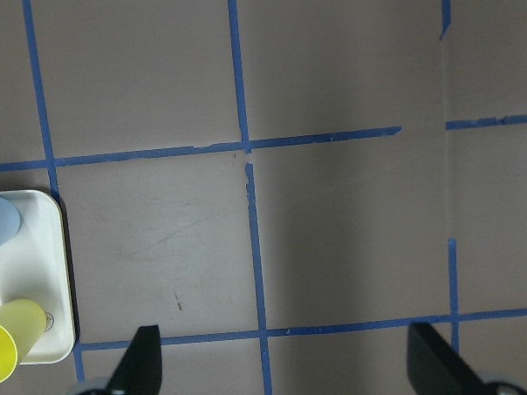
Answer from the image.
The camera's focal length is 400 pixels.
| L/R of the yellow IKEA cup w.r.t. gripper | Left |
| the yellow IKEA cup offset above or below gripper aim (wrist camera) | Down 5 inches |
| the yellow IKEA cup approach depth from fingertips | 10 inches |
